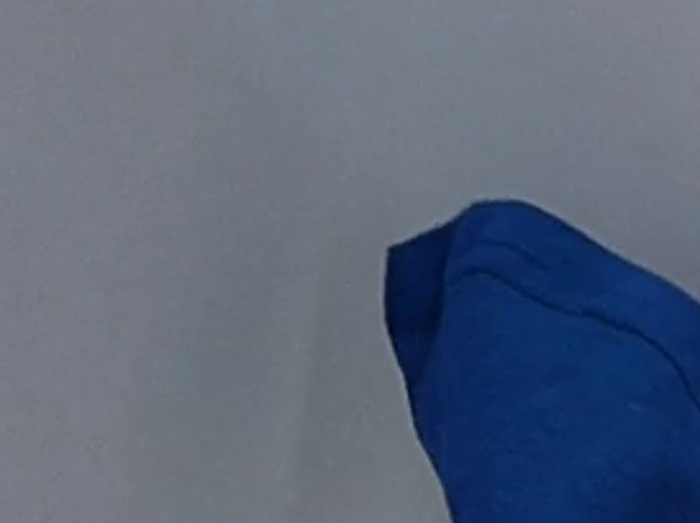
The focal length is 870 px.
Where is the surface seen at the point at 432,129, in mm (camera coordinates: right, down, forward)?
(40, -65, 425)

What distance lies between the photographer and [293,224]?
44.9 centimetres

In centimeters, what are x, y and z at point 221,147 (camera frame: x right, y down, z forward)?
(-6.4, -5.6, 42.7)

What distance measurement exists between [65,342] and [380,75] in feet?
0.769

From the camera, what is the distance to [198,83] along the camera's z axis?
0.411 metres

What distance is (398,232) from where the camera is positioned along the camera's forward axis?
0.452 metres

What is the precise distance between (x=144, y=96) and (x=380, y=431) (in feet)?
0.785

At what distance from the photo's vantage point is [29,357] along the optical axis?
486mm

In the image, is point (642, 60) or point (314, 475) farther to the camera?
point (314, 475)

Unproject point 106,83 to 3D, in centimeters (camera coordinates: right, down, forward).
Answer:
(-12.1, -8.4, 41.0)

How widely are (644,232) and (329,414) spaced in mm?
210

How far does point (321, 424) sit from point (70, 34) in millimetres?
262

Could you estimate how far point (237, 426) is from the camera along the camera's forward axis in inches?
20.14

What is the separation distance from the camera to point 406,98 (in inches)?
16.40

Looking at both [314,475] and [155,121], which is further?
[314,475]

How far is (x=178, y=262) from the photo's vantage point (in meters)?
0.457

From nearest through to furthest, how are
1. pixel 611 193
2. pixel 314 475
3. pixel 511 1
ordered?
pixel 511 1, pixel 611 193, pixel 314 475

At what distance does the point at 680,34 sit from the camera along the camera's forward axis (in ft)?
1.316

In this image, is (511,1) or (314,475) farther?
(314,475)

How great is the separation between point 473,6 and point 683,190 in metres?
0.157

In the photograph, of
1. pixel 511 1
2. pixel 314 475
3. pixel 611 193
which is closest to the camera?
pixel 511 1

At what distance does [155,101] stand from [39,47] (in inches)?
2.54

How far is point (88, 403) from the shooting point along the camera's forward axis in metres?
0.502
